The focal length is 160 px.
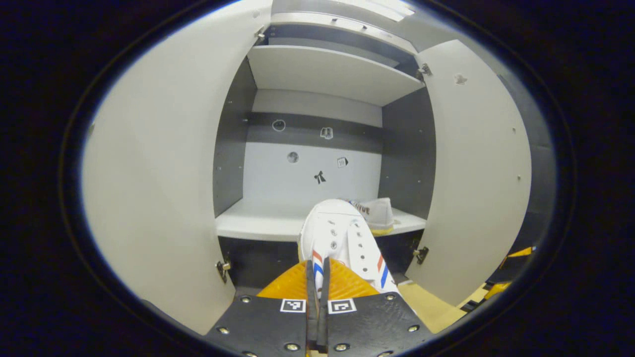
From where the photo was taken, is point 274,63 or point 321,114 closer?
point 274,63

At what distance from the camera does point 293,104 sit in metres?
0.283

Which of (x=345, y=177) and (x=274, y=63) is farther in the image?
(x=345, y=177)

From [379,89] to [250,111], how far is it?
249 millimetres

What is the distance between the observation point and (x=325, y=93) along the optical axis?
0.944 ft

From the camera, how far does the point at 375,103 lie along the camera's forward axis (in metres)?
0.309

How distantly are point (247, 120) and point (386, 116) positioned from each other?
0.296 metres

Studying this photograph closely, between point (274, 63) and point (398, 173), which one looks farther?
point (398, 173)

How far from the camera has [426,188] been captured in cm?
21.3

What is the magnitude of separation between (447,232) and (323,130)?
0.306 m

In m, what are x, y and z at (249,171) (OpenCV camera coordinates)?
(-0.132, -0.021, 0.292)

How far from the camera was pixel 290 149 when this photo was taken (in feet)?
0.988

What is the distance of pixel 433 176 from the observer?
19.8cm

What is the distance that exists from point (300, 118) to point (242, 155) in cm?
14.0

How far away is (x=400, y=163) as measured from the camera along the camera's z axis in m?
0.279

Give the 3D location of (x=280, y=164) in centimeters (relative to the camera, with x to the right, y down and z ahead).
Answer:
(-7.2, -3.5, 30.2)

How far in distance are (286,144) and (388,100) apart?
244mm

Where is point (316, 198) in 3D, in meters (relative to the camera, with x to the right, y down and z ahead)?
(0.000, 0.041, 0.326)

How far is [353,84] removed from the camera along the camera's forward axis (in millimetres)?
235

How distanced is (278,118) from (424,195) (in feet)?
1.016

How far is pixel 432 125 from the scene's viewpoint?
0.622 feet
